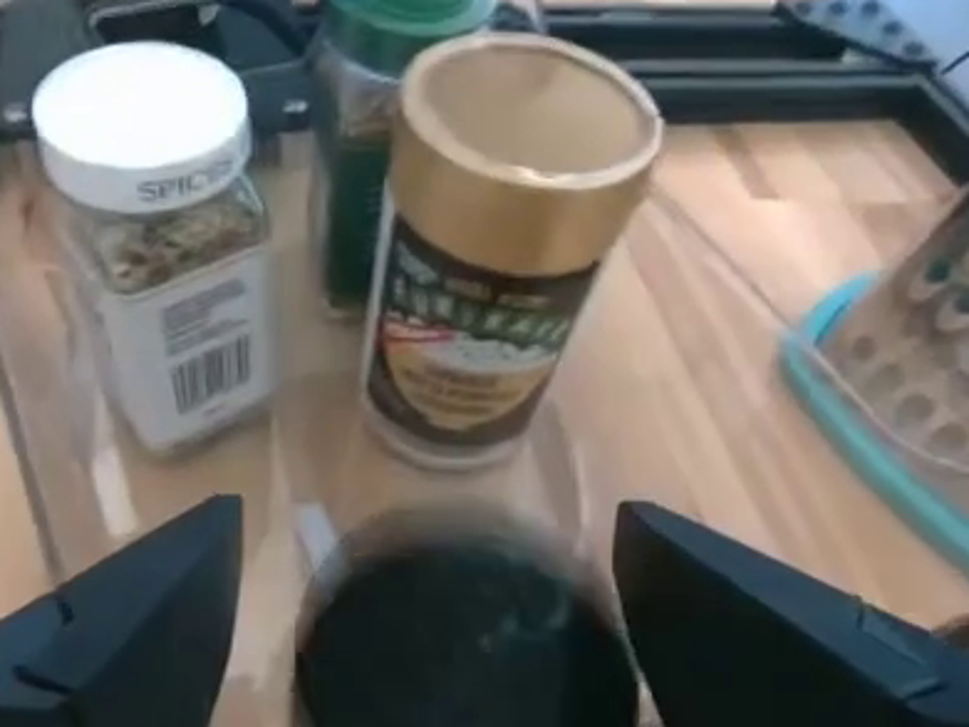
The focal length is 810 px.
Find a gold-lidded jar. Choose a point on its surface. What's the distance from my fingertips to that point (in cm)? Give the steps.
Where the fingertips would meet: at (446, 526), depth ~ 10.9 cm
Gold-lidded jar: at (526, 147), depth ~ 17.5 cm
Forward = object depth - fingertip depth = 17.5 - 10.9 = 6.6 cm
Right of the fingertips ~ 2.4 cm
Down from the fingertips ~ -7.1 cm
Straight-line distance = sqrt(forward**2 + right**2 + down**2) = sqrt(6.6**2 + 2.4**2 + (-7.1)**2) = 10.0 cm
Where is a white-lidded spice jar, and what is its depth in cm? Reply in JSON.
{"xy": [140, 102], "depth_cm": 17.9}
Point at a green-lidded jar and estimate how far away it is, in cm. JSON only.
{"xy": [410, 1], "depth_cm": 21.4}
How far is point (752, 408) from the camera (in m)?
0.28
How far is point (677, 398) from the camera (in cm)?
28.1
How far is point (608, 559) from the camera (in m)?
0.24
